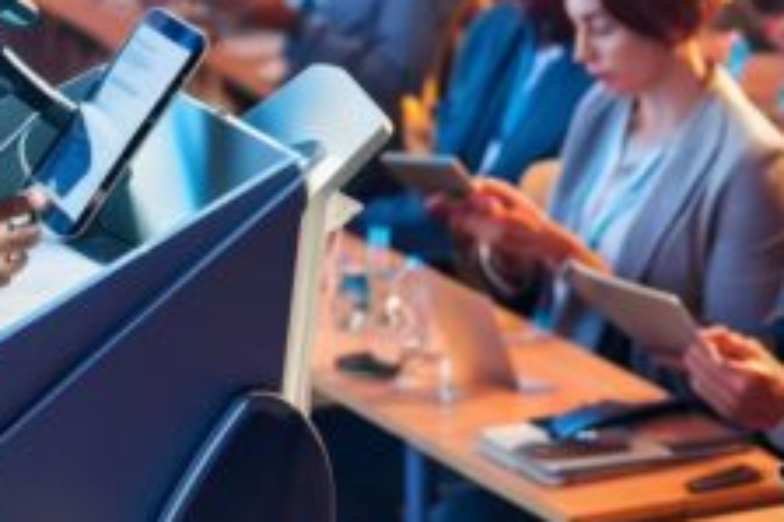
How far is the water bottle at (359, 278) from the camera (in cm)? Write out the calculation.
Edges: (365, 238), (361, 333)
Real size ≈ 15.9 cm
Size in the image = sqrt((365 - 361)^2 + (333 - 238)^2) = 95 px
Focal length ≈ 2720 px
Depth = focal length * real size / size in the image = 2720 * 15.9 / 95 = 455.2 cm
